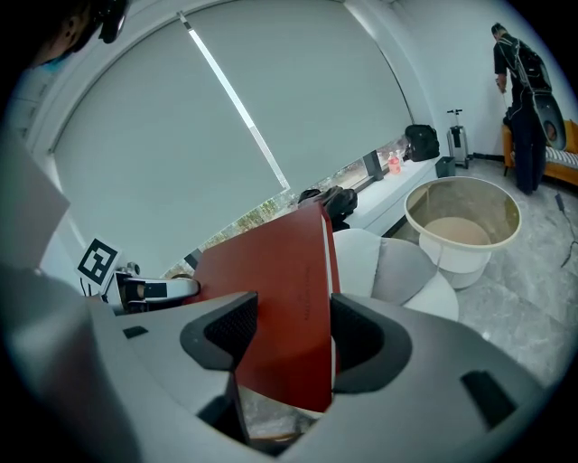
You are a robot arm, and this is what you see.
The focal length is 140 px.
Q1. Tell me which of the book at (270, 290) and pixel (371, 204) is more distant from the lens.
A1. Pixel (371, 204).

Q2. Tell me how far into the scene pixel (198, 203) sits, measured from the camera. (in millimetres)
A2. 704 millimeters.

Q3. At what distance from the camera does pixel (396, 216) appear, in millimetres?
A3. 948 millimeters.

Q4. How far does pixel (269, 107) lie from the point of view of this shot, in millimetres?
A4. 648 millimeters.

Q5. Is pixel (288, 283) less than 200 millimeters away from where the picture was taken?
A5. Yes.

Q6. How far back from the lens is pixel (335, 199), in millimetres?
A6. 827 millimeters.

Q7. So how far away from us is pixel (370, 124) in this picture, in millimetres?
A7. 862 millimeters.

